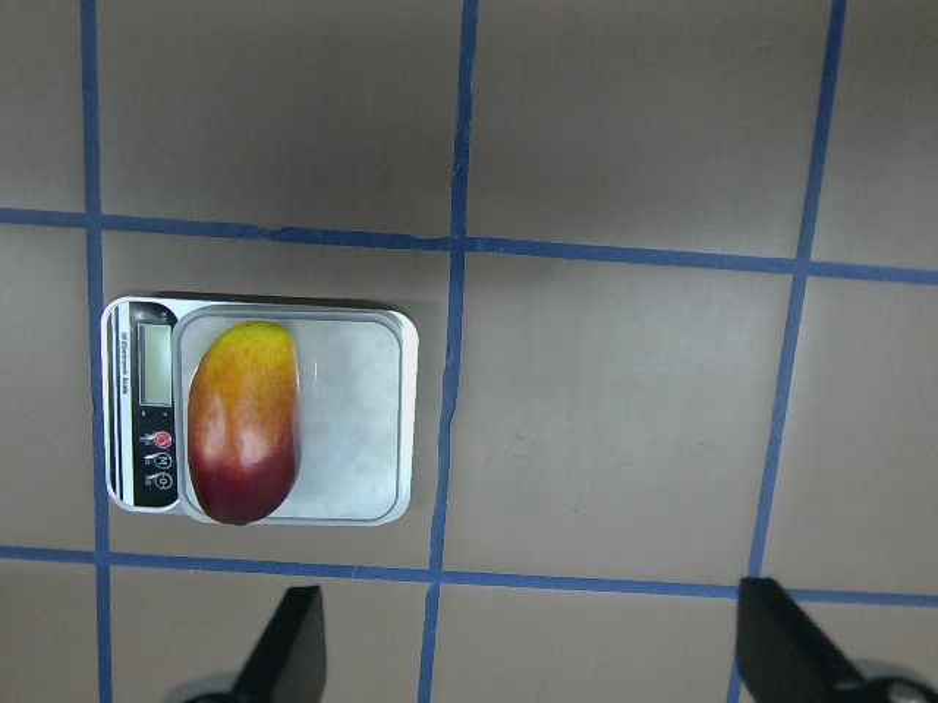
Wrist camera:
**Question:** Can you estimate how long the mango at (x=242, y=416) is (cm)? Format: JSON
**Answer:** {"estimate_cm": 11.8}

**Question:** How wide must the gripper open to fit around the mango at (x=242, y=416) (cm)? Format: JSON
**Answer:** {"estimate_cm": 6.1}

